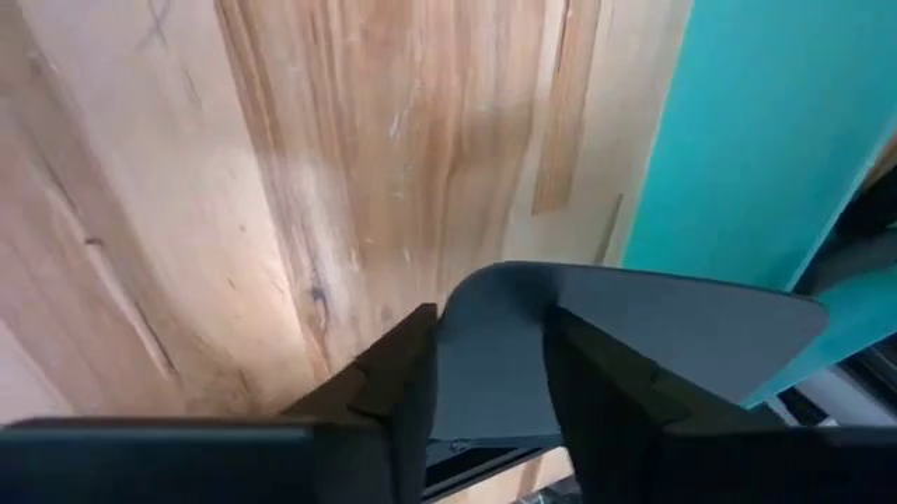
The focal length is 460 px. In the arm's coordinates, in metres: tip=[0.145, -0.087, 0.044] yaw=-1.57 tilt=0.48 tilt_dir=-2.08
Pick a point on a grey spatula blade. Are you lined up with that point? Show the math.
Grey spatula blade: at (632, 329)
Spot straight below the gripper: (493, 334)
Error right in the image ≈ 0.030 m
Error up in the image ≈ 0.002 m
Image right, in the arm's axes = (cos(yaw), sin(yaw)) = (cos(-1.57), sin(-1.57)) = (0.001, -1.000)
Image up, in the arm's axes = (-sin(yaw), cos(yaw)) = (1.000, 0.001)
Move = error right * image right + error up * image up = 0.030 * (0.001, -1.000) + 0.002 * (1.000, 0.001) = (0.002, -0.030) m
Goal = tip + move = (0.145, -0.087) + (0.002, -0.030) = (0.147, -0.117) m
Length of the move = sqrt(0.002^2 + (-0.030)^2) = 0.030 m
Lined up (within 0.02 m)? 0.030 >= 0.02, so no
